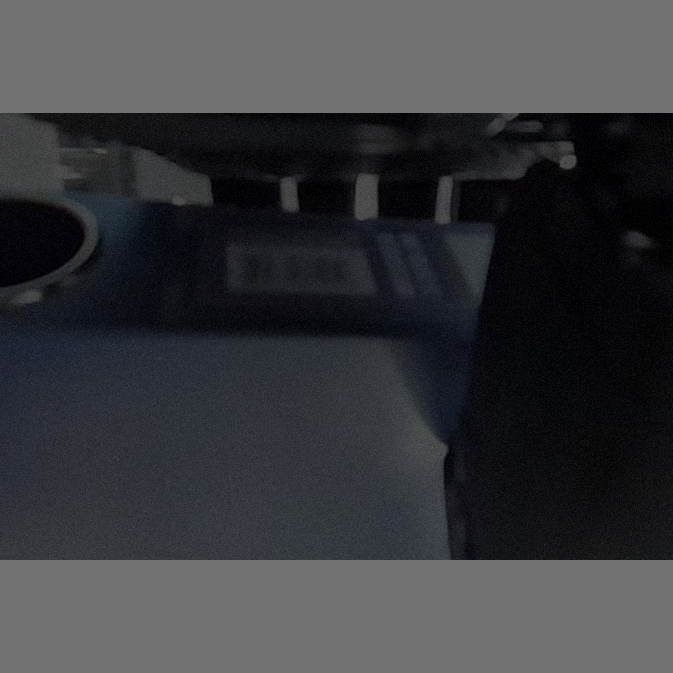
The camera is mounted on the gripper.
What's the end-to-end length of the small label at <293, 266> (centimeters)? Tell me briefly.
2.1 centimeters or so.
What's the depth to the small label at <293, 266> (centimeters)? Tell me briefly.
Roughly 7.6 centimeters from the viewpoint.
